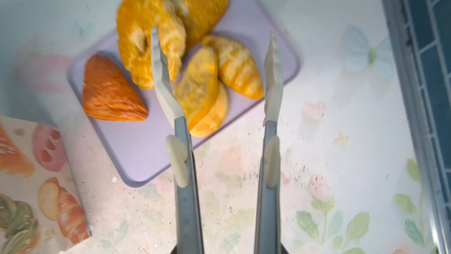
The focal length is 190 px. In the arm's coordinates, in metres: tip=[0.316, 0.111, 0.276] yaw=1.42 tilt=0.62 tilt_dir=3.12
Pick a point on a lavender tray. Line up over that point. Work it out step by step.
Lavender tray: pixel (134, 141)
Going straight down, the gripper lands at: (236, 196)
Offset right in the image: about -0.189 m
Offset up in the image: about 0.093 m
Image right, in the arm's axes = (cos(yaw), sin(yaw)) = (cos(1.42), sin(1.42)) = (0.150, 0.989)
Image up, in the arm's axes = (-sin(yaw), cos(yaw)) = (-0.989, 0.150)
Move = offset right * image right + offset up * image up = -0.189 * (0.150, 0.989) + 0.093 * (-0.989, 0.150) = (-0.120, -0.173) m
Target = tip + move = (0.316, 0.111) + (-0.120, -0.173) = (0.196, -0.062) m
Length of the move = sqrt((-0.120)^2 + (-0.173)^2) = 0.211 m
Lined up already (within 0.02 m)? 0.211 >= 0.02, so no
